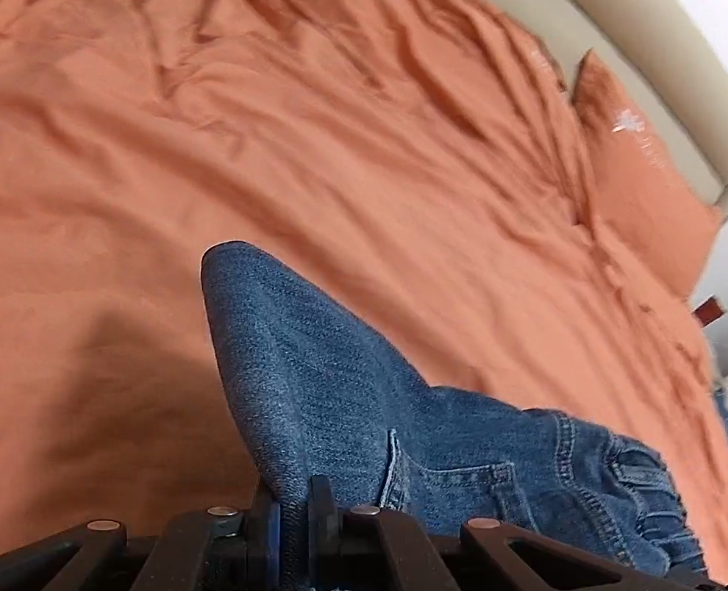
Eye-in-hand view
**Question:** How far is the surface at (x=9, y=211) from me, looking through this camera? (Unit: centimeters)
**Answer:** Depth: 25.6 centimeters.

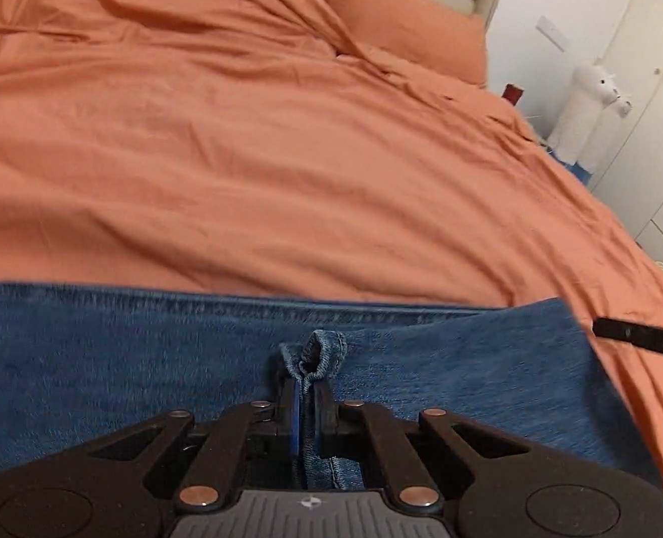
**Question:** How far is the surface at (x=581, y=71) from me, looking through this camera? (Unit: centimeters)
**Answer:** Depth: 132.0 centimeters.

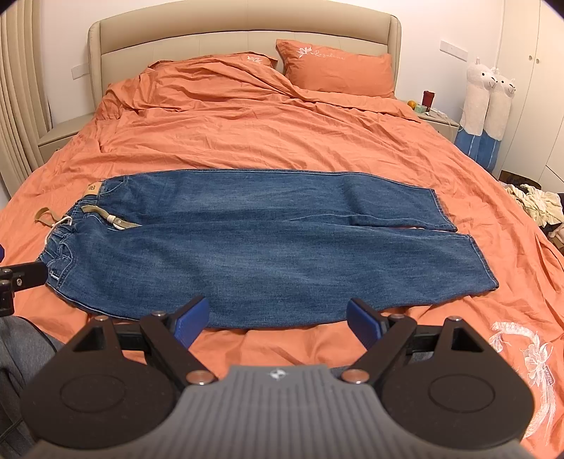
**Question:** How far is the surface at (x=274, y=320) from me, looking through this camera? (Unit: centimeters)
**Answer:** Depth: 35.3 centimeters.

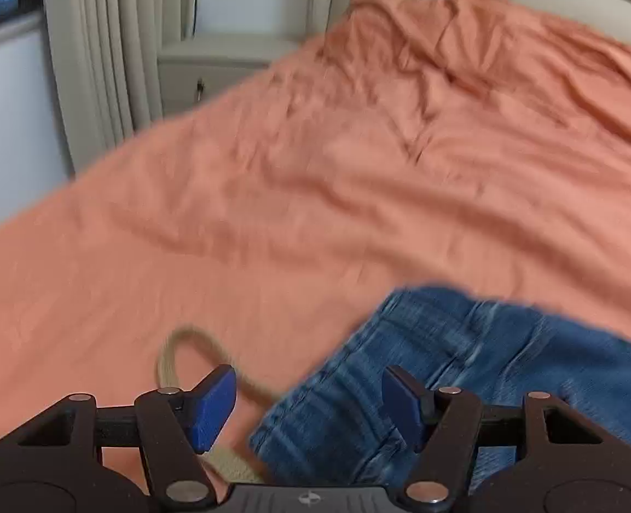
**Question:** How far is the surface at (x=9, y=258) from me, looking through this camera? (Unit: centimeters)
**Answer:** Depth: 25.8 centimeters.

